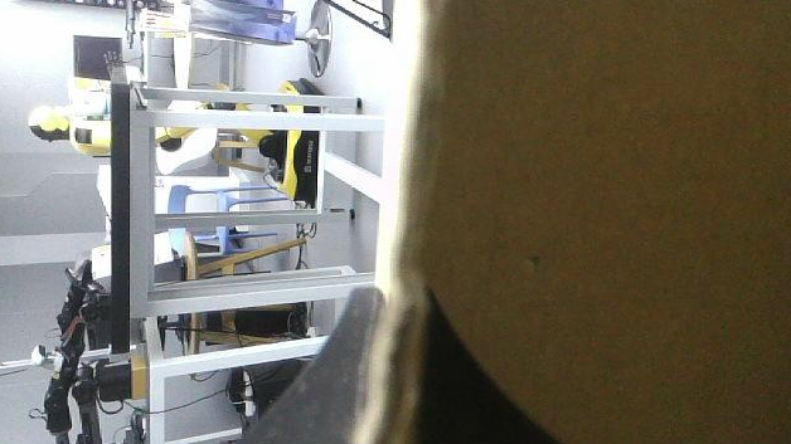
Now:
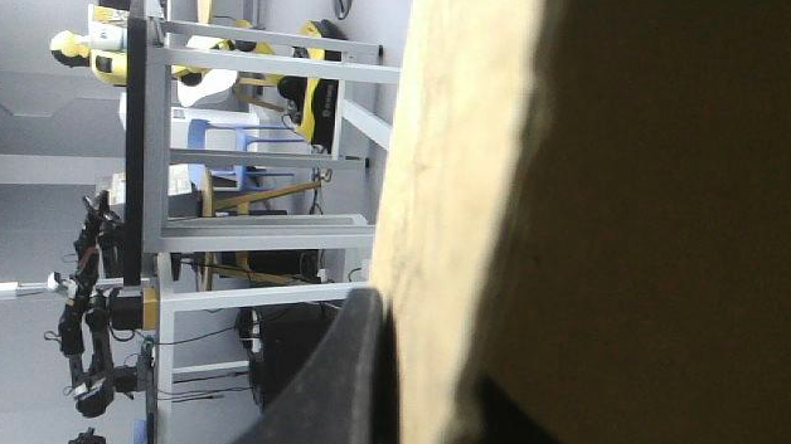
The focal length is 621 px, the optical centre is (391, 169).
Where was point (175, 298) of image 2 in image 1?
[165, 363]
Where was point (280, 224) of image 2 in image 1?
[267, 280]
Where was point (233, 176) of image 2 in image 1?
[216, 240]
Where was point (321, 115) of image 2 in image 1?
[303, 170]
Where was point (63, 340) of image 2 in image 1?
[49, 417]
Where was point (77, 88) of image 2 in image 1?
[54, 164]
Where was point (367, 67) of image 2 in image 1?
[346, 117]
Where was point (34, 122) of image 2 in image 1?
[11, 200]
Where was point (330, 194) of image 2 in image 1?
[316, 249]
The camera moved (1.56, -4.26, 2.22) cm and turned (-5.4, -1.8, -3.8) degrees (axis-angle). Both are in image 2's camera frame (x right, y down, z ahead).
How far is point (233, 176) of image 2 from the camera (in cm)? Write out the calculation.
Match in image 1: (216, 240)
Lens distortion: small
Corrected for the turn = (216, 240) rotated by (5.4, 1.8, 3.8) degrees = (235, 170)
Disparity in y = 170 − 176 = -6 px, too small to triangulate
Estimated depth ≈ 444.4 cm
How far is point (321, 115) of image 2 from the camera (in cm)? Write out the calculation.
Match in image 1: (303, 170)
Lens distortion: small
Corrected for the turn = (303, 170) rotated by (5.4, 1.8, 3.8) degrees = (325, 106)
Disparity in y = 106 − 115 = -9 px, too small to triangulate
Estimated depth ≈ 361.1 cm
